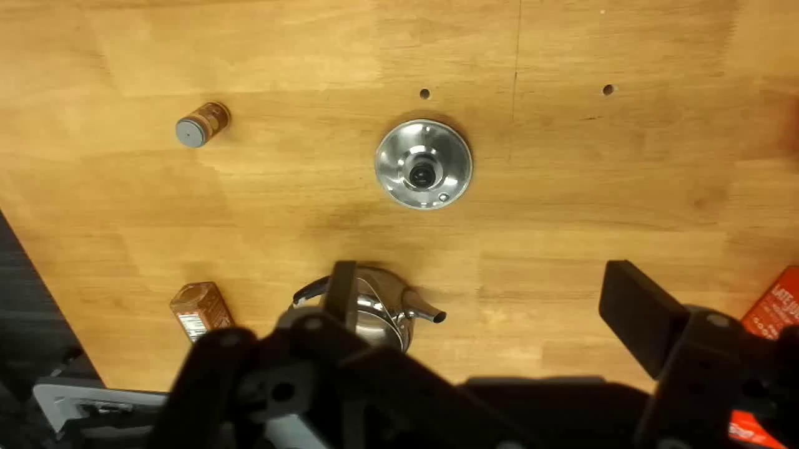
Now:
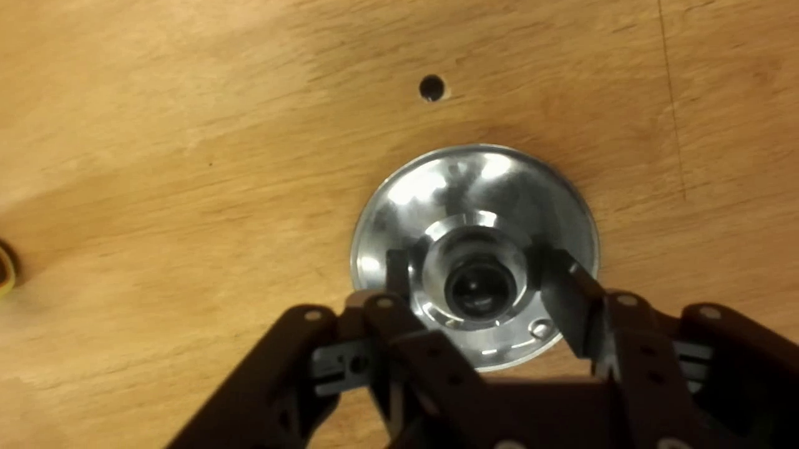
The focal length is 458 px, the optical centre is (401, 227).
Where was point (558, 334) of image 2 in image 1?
[449, 201]
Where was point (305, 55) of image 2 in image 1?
[378, 68]
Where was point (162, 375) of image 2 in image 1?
[280, 180]
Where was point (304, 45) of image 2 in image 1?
[379, 64]
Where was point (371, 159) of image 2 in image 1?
[394, 114]
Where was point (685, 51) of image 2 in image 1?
[520, 106]
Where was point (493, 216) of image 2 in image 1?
[435, 150]
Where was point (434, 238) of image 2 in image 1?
[411, 152]
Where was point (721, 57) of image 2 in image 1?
[532, 112]
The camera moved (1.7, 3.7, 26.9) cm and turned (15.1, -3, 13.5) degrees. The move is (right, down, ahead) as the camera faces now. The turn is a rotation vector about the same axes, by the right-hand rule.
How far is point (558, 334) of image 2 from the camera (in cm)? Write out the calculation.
Match in image 1: (449, 201)
Lens distortion: small
With the camera's turn undone = (449, 201) rotated by (-15.1, 3, -13.5) degrees = (481, 308)
Parallax in x = 481 − 558 = -77 px
Pixels from centre = 481 − 401 = 80 px
Depth = (focal length × move right − pixels from centre × move ahead) / parallax = (458 × 1.7 − 80 × 26.9) / (-77) = (778.6 − 2152) / (-77) = -1373.4 / (-77) = 17.8 cm
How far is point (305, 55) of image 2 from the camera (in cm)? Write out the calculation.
Match in image 1: (378, 68)
Lens distortion: small
With the camera's turn undone = (378, 68) rotated by (-15.1, 3, -13.5) degrees = (382, 200)
Parallax in y = 200 − 55 = 145 px
Pixels from centre = 200 − 227 = -27 px
Depth = (focal length × move down − pixels from centre × move ahead) / parallax = (458 × 3.7 − (-27) × 26.9) / 145 = (1694.6 − (-726.3)) / 145 = 2420.9 / 145 = 16.7 cm
